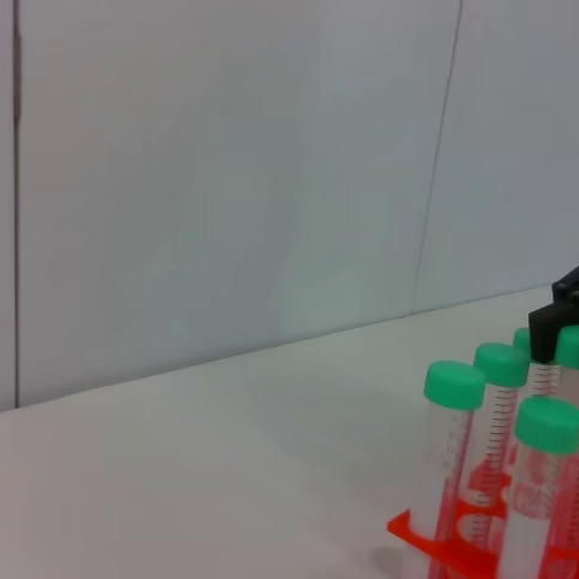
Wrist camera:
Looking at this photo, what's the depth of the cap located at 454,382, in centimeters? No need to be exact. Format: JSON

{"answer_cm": 26}

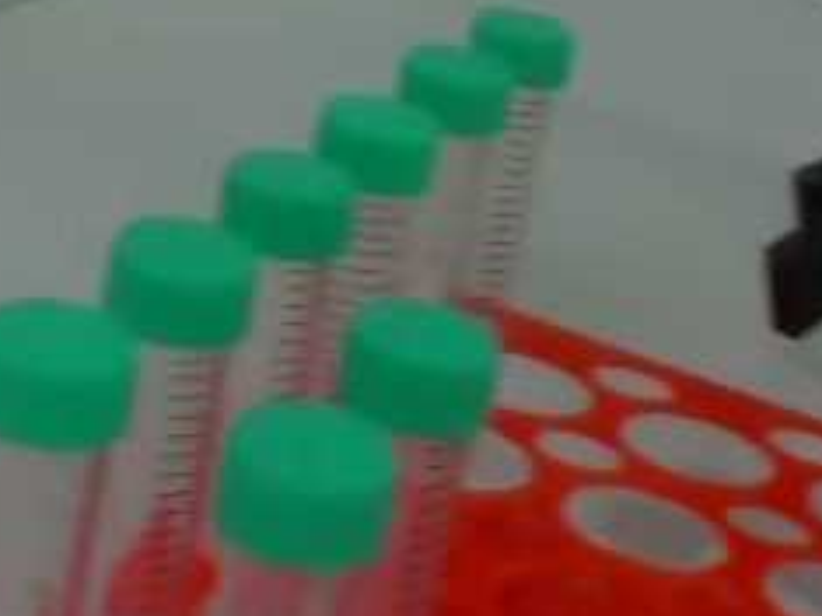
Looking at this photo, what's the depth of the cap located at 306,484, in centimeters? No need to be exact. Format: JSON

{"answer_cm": 24}

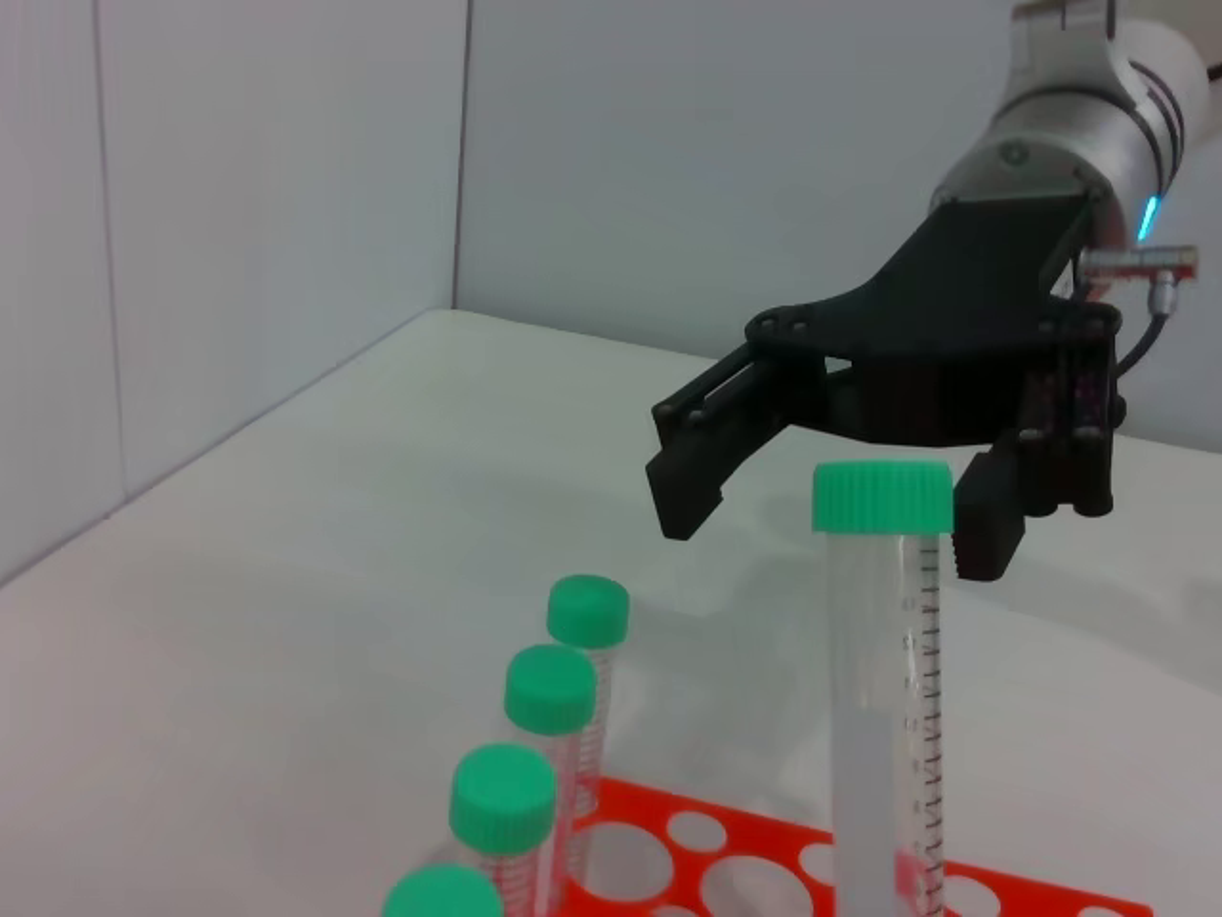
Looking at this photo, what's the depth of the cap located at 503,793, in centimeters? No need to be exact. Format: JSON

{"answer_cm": 23}

